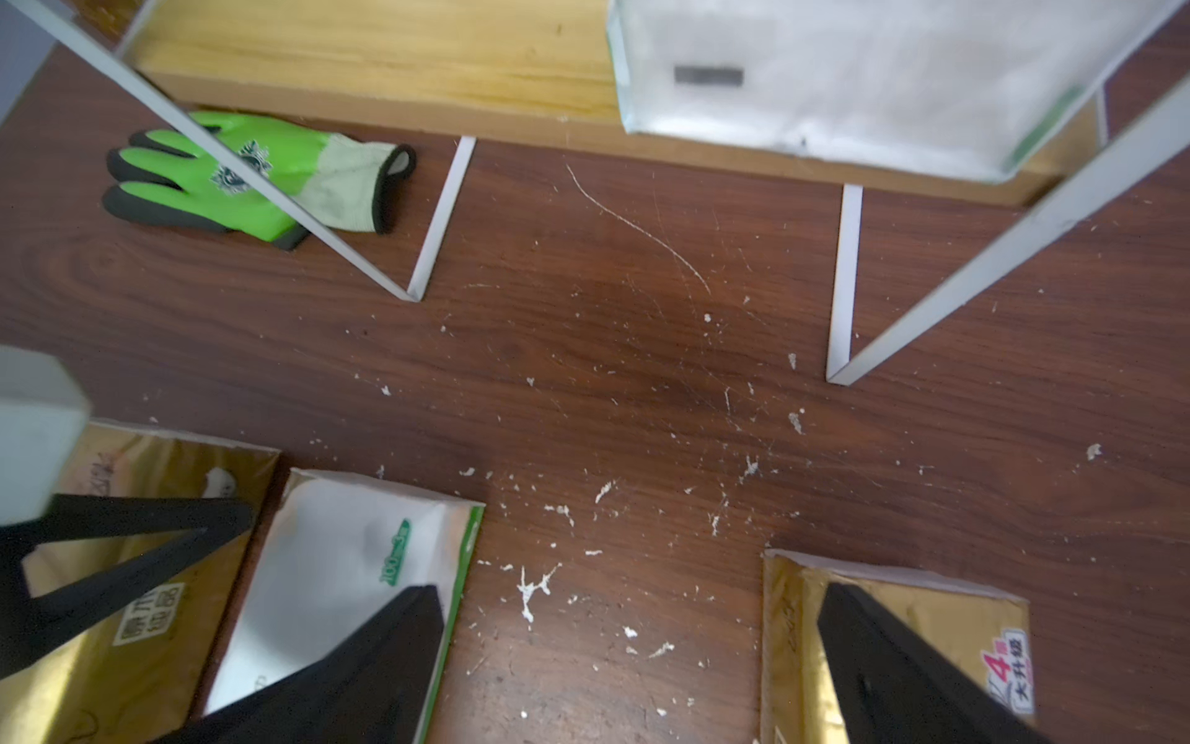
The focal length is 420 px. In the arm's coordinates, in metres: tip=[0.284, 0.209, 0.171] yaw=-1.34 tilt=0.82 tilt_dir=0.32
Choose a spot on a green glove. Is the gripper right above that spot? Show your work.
Green glove: pixel (336, 174)
Spot straight below the gripper: (650, 569)
Offset right in the picture ≈ -0.229 m
Offset up in the picture ≈ 0.253 m
Picture right, in the arm's axes = (cos(yaw), sin(yaw)) = (cos(-1.34), sin(-1.34)) = (0.229, -0.973)
Picture up, in the arm's axes = (-sin(yaw), cos(yaw)) = (0.973, 0.229)
Move = offset right * picture right + offset up * picture up = -0.229 * (0.229, -0.973) + 0.253 * (0.973, 0.229) = (0.194, 0.281) m
New position = tip + move = (0.284, 0.209) + (0.194, 0.281) = (0.478, 0.490) m
Length of the move = sqrt(0.194^2 + 0.281^2) = 0.341 m
Lined up (within 0.02 m)? 0.341 >= 0.02, so no
